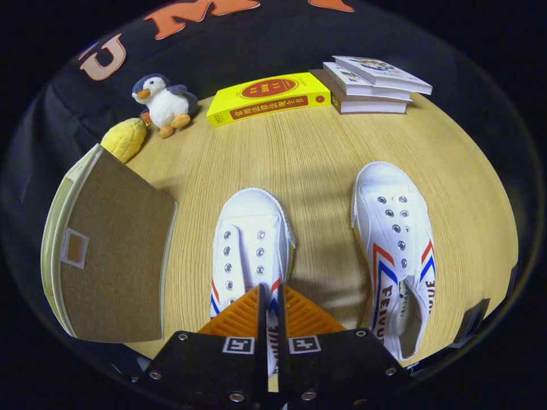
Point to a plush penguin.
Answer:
(165, 105)

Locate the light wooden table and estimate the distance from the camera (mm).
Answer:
(309, 154), 277 mm

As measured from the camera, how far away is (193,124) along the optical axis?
0.414 meters

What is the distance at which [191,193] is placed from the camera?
0.290 metres

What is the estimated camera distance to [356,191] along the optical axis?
18.9cm

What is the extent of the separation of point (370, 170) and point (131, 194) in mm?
288

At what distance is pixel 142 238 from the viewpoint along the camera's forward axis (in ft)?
0.650

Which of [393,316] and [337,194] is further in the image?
[337,194]

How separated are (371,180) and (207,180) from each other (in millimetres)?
246

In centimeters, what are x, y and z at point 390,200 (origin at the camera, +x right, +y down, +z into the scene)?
(11.4, -0.6, 15.9)

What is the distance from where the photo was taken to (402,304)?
117 millimetres

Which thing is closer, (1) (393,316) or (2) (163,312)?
(1) (393,316)

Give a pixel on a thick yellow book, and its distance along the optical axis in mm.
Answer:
[269,98], 327 mm

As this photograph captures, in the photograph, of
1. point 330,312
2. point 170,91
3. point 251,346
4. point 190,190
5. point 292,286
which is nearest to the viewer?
point 251,346

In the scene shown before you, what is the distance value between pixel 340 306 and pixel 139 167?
0.526 metres

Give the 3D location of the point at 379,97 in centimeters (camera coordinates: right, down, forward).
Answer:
(21.8, -25.5, 27.4)

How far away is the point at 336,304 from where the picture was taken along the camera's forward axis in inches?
6.16

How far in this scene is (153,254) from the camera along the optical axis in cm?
21.3

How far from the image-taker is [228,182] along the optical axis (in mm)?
284

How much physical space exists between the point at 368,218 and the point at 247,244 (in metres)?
0.118
